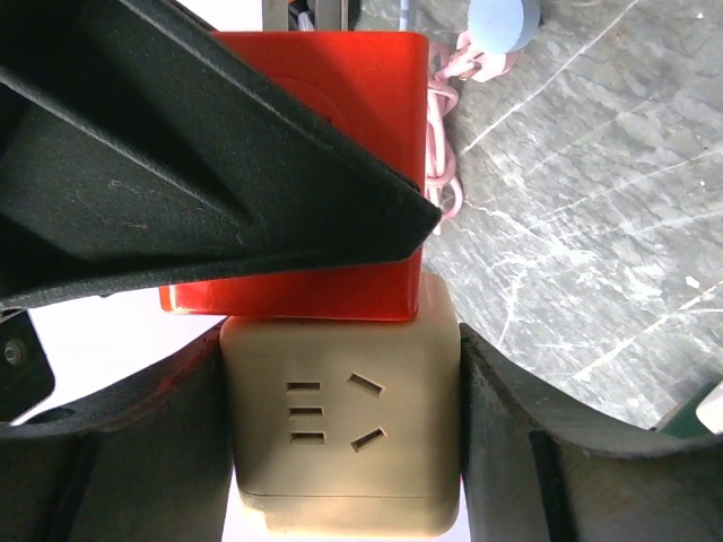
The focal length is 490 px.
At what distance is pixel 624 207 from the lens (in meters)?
0.281

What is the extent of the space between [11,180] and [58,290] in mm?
23

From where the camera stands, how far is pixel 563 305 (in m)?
0.383

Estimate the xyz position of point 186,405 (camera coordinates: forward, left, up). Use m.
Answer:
(0.093, 0.033, -0.026)

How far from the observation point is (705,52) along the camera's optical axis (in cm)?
20.2

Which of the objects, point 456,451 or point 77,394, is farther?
point 77,394

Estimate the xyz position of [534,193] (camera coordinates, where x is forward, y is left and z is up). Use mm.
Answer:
(349, -125, 56)

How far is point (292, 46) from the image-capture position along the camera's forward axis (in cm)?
9.4

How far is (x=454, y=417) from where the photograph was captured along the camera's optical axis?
113mm

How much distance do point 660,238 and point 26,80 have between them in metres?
0.293

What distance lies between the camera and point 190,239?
0.311 ft

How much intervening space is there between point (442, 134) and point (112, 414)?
361 millimetres

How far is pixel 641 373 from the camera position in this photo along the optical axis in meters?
0.336

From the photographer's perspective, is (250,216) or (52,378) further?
(52,378)

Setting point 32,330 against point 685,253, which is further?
point 685,253

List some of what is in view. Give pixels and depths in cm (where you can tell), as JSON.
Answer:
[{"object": "pink cable", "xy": [437, 132]}, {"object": "beige cube adapter", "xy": [339, 430], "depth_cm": 11.2}, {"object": "red cube", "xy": [381, 104], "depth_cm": 9.6}]

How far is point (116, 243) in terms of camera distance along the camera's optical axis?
9.5cm
